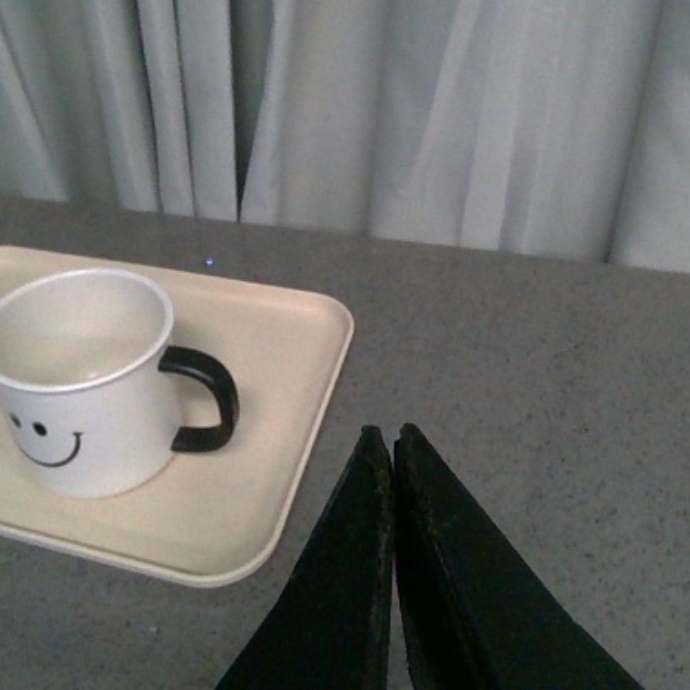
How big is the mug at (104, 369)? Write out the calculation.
Physical span ≈ 11.6 cm
Opposite edges: (58, 272), (153, 472)
Apparent span = sqrt((153 - 58)^2 + (472 - 272)^2) = 221 px
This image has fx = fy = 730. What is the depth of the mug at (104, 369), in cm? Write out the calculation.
Depth = focal length * physical span / apparent span = 730 * 11.6 / 221 = 38.3 cm
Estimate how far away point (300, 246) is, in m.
0.59
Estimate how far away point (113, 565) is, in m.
0.34
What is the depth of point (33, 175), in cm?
63.8
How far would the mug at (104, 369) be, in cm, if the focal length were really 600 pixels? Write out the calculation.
Depth = focal length * physical span / apparent span = 600 * 11.6 / 221 = 31.5 cm
